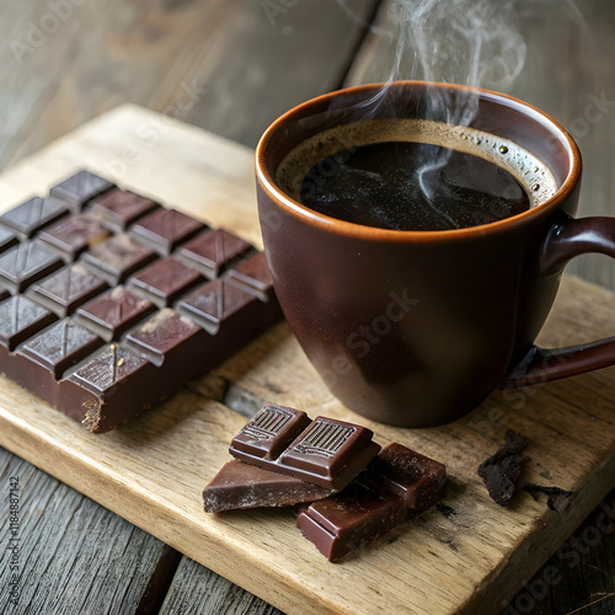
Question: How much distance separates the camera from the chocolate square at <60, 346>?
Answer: ~36.1 centimeters.

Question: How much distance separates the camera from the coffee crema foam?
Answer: ~36.8 centimeters.

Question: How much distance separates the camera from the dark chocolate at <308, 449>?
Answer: ~32.2 centimeters.

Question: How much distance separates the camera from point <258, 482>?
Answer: ~32.3 centimeters.

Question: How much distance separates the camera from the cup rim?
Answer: ~30.8 centimeters.

